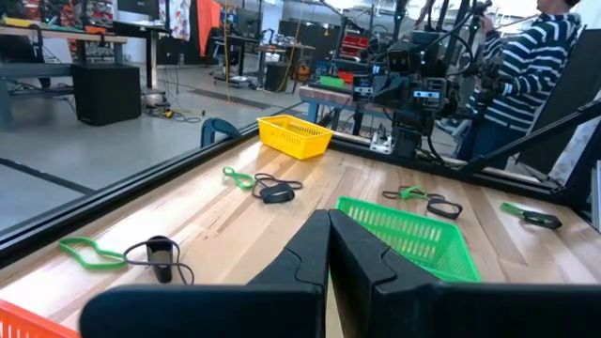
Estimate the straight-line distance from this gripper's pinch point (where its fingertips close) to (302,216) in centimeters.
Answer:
34.5

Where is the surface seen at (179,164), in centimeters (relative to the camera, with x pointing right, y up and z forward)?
(-20.5, 1.2, 50.6)

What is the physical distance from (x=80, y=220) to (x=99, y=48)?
12.853ft

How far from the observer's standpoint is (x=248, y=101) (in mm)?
5201

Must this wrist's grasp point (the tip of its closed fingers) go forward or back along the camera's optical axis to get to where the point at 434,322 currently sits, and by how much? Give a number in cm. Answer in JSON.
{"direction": "back", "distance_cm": 7.1}

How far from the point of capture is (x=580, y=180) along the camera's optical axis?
0.630m

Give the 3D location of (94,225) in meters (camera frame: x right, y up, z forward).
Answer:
(-0.243, -0.063, 0.352)

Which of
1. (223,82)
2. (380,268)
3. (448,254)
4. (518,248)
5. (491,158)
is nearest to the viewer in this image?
(380,268)

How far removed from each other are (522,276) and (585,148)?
41.4 centimetres

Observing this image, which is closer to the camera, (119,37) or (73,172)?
(73,172)

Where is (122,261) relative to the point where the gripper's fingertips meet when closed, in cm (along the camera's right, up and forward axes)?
(-19.5, -7.3, 20.0)

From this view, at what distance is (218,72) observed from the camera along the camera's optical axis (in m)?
5.969

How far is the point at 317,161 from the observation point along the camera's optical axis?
2.206ft

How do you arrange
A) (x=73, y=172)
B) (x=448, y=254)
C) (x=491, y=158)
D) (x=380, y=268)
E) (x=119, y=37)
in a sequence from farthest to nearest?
1. (x=119, y=37)
2. (x=73, y=172)
3. (x=491, y=158)
4. (x=448, y=254)
5. (x=380, y=268)

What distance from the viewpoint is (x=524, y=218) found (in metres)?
0.559

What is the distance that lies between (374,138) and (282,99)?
5105 mm

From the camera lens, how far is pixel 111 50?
11.400ft

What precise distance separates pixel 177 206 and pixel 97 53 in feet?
12.730

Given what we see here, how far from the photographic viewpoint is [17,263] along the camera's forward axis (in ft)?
0.939

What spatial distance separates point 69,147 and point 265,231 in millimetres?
2944

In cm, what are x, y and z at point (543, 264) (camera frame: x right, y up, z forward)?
(34.4, -13.2, 43.0)

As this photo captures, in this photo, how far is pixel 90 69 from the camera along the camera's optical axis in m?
2.894

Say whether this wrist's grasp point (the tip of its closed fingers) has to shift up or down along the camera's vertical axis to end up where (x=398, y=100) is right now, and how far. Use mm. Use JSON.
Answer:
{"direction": "up", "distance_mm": 152}

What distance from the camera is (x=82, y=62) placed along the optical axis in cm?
310.7

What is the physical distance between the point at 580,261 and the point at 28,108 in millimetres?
4438

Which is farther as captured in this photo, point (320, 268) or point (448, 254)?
point (448, 254)
